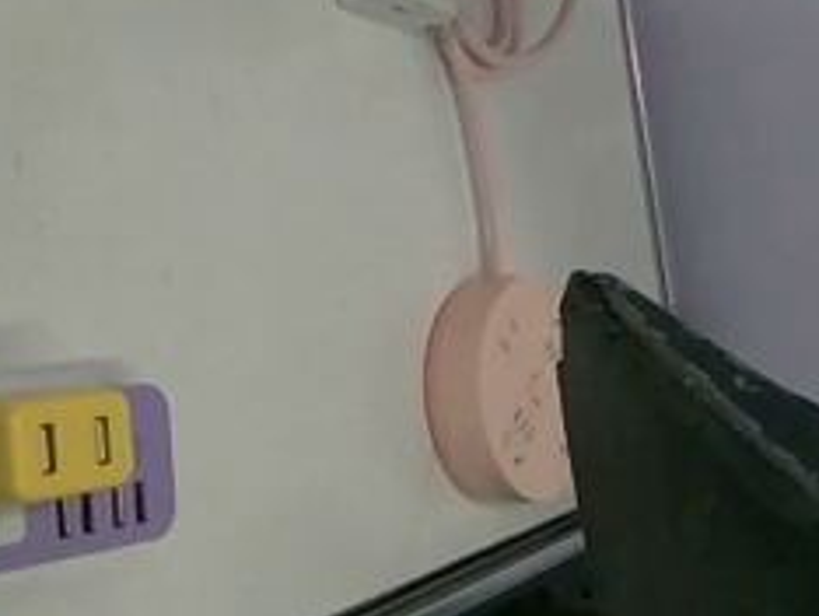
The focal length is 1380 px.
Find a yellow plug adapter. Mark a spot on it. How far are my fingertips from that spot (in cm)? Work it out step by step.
Where the fingertips would meet: at (230, 294), depth ≈ 14.9 cm
Yellow plug adapter: at (29, 453), depth ≈ 34.1 cm
Forward = object depth - fingertip depth = 34.1 - 14.9 = 19.2 cm
Right of the fingertips ≈ -5.8 cm
Down from the fingertips ≈ 6.3 cm
Distance = √(forward² + right² + down²) = √(19.2² + (-5.8)² + 6.3²) = 21.0 cm
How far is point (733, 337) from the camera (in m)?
0.850
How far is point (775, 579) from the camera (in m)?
0.084
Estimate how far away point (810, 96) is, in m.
0.819
